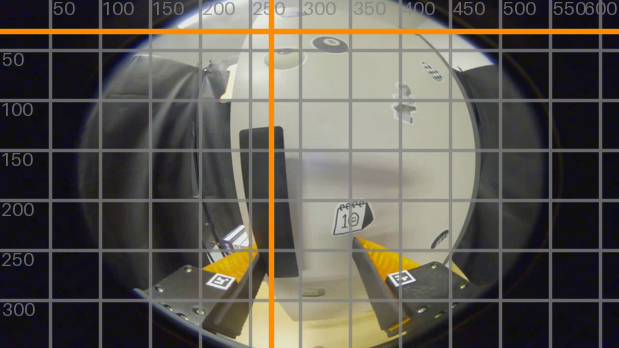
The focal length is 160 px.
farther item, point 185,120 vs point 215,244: point 215,244
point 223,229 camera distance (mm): 784
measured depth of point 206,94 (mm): 647
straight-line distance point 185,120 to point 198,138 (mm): 151
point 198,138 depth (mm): 686
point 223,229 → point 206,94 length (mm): 945
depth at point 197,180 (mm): 702
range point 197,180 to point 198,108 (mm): 484
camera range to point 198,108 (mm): 653
